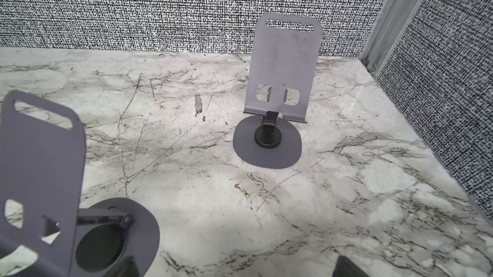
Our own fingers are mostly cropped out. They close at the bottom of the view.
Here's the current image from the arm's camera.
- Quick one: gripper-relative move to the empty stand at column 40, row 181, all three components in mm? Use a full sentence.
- 101 millimeters left, 32 millimeters up and 22 millimeters forward to get there.
